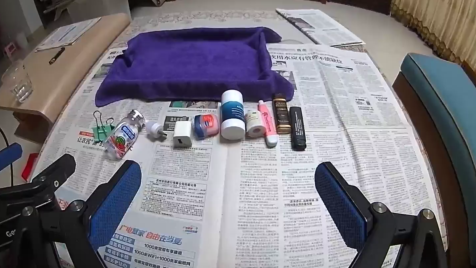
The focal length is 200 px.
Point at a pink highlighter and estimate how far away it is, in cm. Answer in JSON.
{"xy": [270, 135], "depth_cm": 29.9}
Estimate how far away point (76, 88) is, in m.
0.42
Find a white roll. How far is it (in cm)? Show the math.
Pixel: (256, 128)
Opposite edges: (252, 110), (257, 137)
Size in the image = √((257 - 252)² + (137 - 110)²) = 27 px
True size ≈ 4.1 cm
Distance = focal length · true size / size in the image = 200 · 4.1 / 27 = 30.4 cm
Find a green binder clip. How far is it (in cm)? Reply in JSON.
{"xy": [101, 131], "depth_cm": 30.5}
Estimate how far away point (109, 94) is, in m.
0.37
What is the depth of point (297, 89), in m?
0.38
